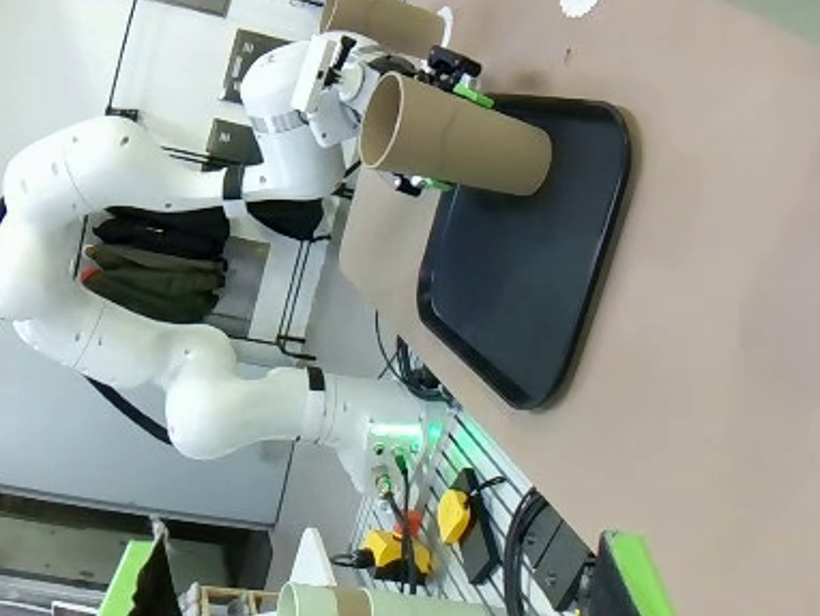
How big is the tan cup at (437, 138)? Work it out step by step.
Physical size: about 17.1 cm
Opposite edges: (366, 115), (545, 174)
Apparent size = sqrt((545 - 366)^2 + (174 - 115)^2) = 188 px
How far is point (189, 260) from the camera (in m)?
4.153
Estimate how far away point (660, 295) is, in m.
0.512
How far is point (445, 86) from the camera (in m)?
0.691
